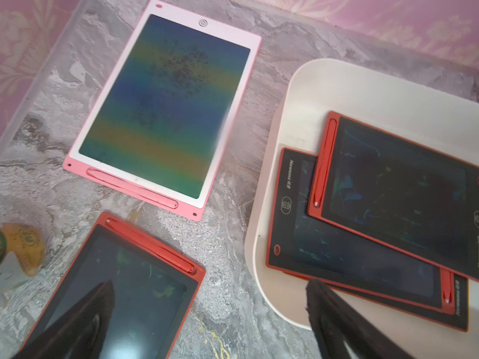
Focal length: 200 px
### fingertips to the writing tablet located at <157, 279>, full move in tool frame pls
2.4 inches to the left / 4.6 inches down / 3.8 inches forward.

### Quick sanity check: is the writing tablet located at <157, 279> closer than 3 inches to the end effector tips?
Nope.

